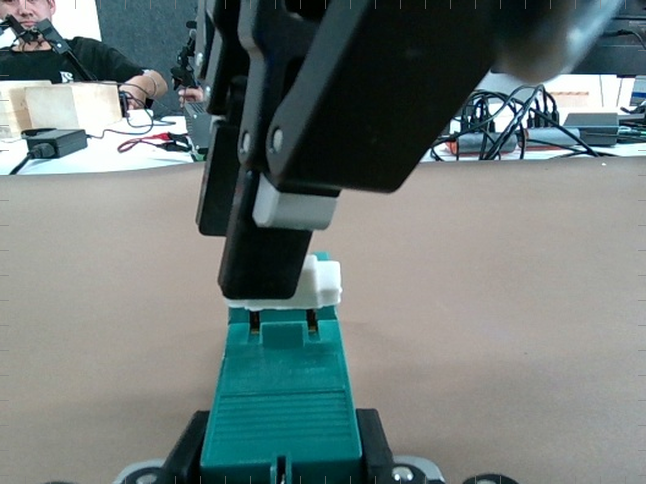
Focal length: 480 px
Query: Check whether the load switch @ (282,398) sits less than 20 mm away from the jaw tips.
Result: no
